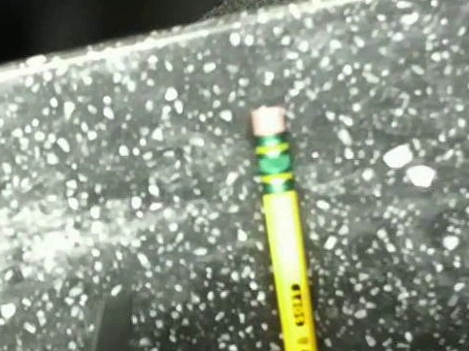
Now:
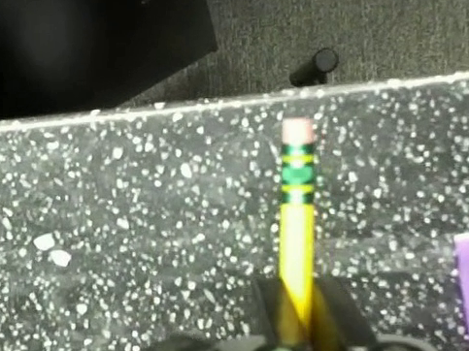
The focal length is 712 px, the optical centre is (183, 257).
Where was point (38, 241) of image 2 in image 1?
[389, 157]
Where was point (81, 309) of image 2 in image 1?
[449, 243]
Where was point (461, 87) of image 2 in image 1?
out of view
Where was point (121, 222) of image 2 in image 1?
out of view
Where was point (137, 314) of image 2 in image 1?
out of view
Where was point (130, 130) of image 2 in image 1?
out of view
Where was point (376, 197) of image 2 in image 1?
out of view
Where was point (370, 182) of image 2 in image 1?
out of view
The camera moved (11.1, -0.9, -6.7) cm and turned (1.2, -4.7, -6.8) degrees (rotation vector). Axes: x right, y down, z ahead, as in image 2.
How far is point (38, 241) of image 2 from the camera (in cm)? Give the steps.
Same point in image 1: (389, 157)
Lens distortion: small
Corrected for the turn = (389, 157) rotated by (-1.2, 4.7, 6.8) degrees = (463, 199)
Parallax in x = 463 - 38 = 425 px
Pixels from centre = 463 - 183 = 280 px
Depth = (focal length · move right - pixels from centre · move ahead) / parallax = (712 · 11.1 - 280 · (-6.7)) / 425 = (7903.2 - (-1876)) / 425 = 9779.2 / 425 = 23.0 cm
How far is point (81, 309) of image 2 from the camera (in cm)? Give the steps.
Same point in image 1: (449, 243)
Lens distortion: small
Corrected for the turn = (449, 243) rotated by (-1.2, 4.7, 6.8) degrees = (517, 294)
Parallax in x = 517 - 81 = 436 px
Pixels from centre = 517 - 183 = 334 px
Depth = (focal length · move right - pixels from centre · move ahead) / parallax = (712 · 11.1 - 334 · (-6.7)) / 436 = (7903.2 - (-2237.8)) / 436 = 10141 / 436 = 23.3 cm
